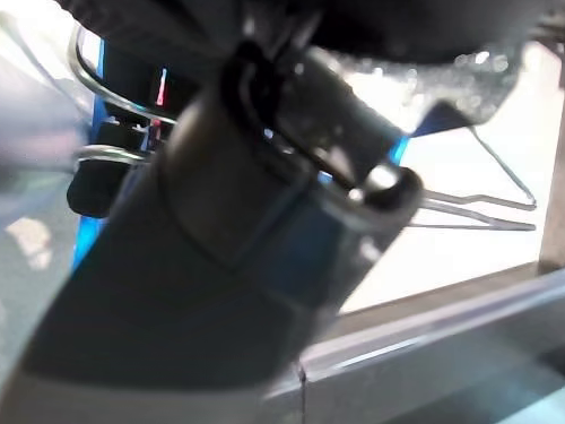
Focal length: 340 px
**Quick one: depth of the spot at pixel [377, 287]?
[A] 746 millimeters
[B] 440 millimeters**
[A]

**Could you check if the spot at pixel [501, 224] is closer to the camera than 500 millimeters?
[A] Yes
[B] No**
[B]

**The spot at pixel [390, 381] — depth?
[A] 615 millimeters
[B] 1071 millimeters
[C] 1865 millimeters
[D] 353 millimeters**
[A]

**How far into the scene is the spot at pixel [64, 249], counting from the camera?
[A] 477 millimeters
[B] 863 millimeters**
[A]

